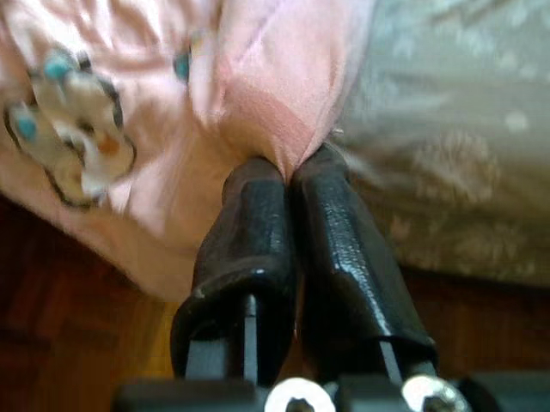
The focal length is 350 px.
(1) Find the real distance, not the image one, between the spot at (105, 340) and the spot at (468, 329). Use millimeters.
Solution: Straight line: 889 millimeters.
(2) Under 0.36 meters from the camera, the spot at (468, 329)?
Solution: Nope
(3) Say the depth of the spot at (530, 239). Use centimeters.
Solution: Depth: 40.0 centimeters.
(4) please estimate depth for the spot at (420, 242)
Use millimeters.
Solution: Approximately 444 millimeters.
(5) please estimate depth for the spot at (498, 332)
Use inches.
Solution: The depth is 32.5 inches.
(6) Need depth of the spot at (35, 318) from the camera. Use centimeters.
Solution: 84.1 centimeters.
